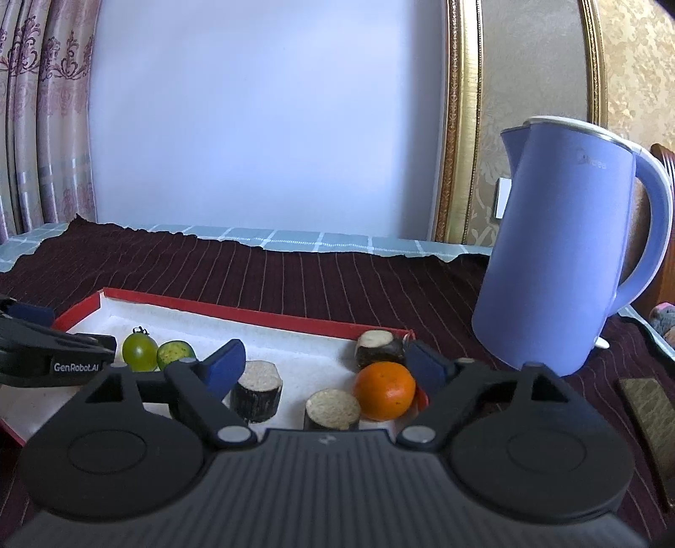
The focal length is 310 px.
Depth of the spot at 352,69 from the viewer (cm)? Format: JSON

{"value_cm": 64.6}

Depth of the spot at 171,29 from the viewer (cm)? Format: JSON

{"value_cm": 66.9}

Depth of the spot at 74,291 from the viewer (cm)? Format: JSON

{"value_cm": 32.2}

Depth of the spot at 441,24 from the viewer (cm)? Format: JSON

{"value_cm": 54.7}

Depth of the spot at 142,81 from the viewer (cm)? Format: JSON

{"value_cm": 75.3}

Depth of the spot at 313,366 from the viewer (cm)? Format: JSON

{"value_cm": 24.7}

